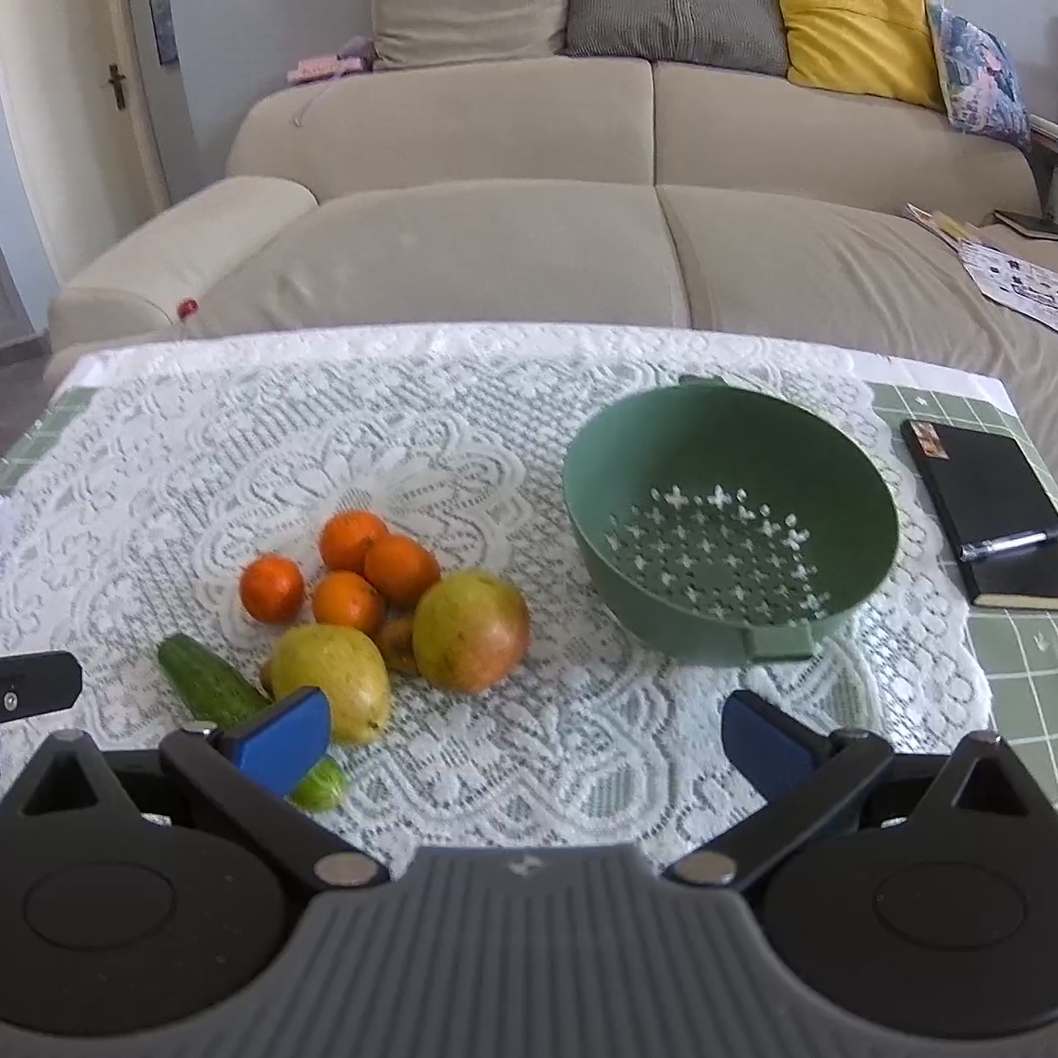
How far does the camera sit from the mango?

About 30.7 cm.

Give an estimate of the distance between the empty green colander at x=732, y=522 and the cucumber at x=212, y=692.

About 35.8 cm.

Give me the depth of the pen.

About 36.6 cm.

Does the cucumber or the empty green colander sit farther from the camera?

The empty green colander.

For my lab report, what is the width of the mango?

About 6.4 cm.

